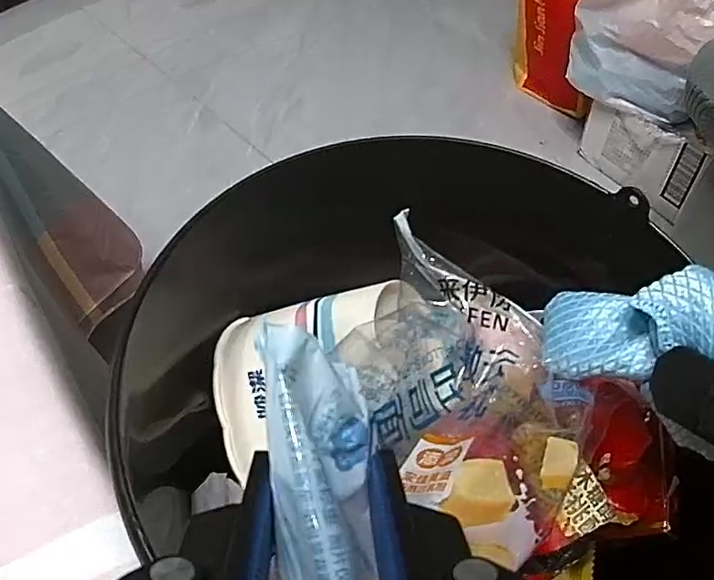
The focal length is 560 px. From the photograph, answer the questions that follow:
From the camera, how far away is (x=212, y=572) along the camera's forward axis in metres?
0.077

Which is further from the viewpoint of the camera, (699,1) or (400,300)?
(699,1)

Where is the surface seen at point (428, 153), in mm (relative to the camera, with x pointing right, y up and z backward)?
(30, 56, -226)

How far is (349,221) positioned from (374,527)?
157 millimetres

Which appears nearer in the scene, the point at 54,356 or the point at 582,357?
the point at 582,357

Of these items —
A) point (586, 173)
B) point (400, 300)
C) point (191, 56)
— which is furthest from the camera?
point (191, 56)

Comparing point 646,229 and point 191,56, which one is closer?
point 646,229

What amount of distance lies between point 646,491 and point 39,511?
198 millimetres

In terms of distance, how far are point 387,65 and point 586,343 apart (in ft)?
3.399

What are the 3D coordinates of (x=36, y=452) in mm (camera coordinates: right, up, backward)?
(-97, -49, -146)

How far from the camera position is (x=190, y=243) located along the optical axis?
0.187 m

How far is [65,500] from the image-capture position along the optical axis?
0.138 metres

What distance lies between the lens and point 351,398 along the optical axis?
4.53 inches

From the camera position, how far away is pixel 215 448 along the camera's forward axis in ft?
0.737

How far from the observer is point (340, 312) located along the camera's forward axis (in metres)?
0.188

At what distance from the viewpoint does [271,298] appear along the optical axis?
234 mm

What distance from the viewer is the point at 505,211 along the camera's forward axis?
24.1 cm

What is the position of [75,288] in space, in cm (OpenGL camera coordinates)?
(-28.3, 0.5, -51.7)

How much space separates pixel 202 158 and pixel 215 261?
0.731m

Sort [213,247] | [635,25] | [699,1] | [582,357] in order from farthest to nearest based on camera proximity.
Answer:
[635,25] → [699,1] → [213,247] → [582,357]

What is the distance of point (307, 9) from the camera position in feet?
4.041

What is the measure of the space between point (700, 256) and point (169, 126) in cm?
85.7

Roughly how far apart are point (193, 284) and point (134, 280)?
17.87 inches
